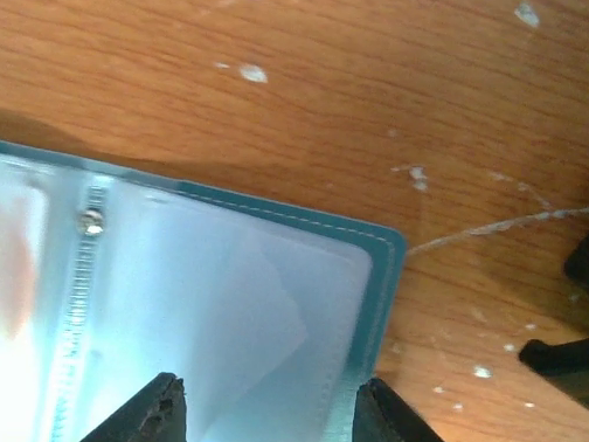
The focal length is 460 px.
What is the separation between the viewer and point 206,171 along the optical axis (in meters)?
0.12

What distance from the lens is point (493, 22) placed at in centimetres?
11.5

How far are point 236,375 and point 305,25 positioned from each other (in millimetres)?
91

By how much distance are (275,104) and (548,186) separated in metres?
0.07

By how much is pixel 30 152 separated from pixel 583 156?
139mm

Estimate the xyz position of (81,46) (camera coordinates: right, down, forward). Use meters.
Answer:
(-0.052, -0.043, 0.109)

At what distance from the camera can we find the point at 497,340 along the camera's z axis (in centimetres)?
12.6

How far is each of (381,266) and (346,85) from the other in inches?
1.83

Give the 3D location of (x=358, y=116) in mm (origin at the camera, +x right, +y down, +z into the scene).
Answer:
(16, -26, 116)

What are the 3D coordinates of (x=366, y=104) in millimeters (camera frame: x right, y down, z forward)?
(18, -29, 116)

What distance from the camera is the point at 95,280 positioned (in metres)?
0.11

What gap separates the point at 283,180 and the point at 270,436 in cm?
7.0

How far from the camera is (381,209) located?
11.9 centimetres

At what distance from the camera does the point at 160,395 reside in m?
0.08

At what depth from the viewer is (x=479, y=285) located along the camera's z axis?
4.86 inches

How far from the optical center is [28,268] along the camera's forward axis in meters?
0.11

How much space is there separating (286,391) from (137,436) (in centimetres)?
6.4

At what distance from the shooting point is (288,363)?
12.1 centimetres

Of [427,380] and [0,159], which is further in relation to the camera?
[427,380]
